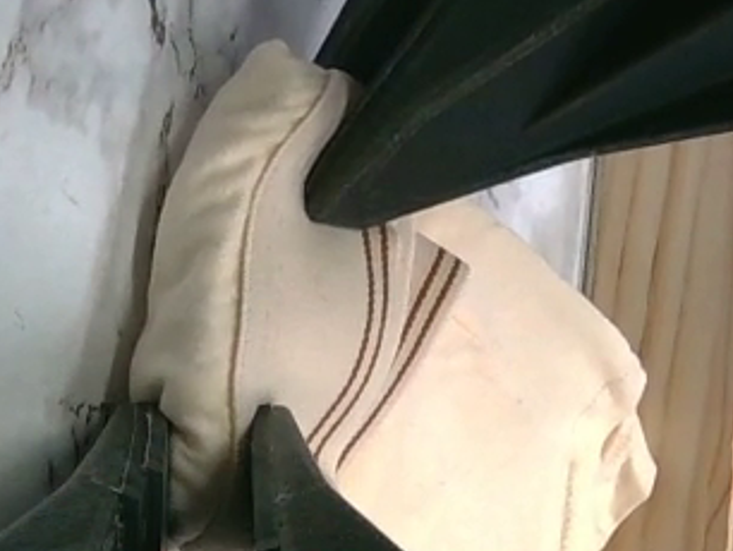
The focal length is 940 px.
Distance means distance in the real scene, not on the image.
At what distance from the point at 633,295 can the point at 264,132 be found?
18.7 centimetres

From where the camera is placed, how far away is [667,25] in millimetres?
133

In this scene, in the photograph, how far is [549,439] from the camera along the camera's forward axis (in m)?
0.236

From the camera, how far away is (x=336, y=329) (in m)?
0.159

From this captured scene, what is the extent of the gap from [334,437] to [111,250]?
0.164 ft

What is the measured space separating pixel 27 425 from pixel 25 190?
1.35 inches

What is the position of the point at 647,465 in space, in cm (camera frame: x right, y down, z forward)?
(7.9, 5.4, 27.6)

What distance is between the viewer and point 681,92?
150 millimetres

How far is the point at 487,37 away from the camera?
0.420 ft

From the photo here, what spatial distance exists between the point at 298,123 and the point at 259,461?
0.059m

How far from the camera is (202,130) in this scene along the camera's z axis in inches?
5.91

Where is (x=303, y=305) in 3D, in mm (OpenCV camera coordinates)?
(-11, 5, 153)

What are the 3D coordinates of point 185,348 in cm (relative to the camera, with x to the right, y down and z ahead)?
(-2.7, 1.1, 13.8)

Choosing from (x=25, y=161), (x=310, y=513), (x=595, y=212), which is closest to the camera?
(x=310, y=513)

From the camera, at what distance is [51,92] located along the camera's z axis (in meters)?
0.135

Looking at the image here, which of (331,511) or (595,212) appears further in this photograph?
(595,212)

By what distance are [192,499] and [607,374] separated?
5.66 inches

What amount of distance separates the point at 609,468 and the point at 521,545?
0.138 feet

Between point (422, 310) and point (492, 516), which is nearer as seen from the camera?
point (422, 310)

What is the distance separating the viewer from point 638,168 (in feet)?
1.023

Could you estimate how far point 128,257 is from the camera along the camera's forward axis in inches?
5.84

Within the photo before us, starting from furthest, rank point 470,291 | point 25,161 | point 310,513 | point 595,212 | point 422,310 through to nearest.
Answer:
point 595,212, point 470,291, point 422,310, point 25,161, point 310,513

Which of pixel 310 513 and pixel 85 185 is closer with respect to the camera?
pixel 310 513
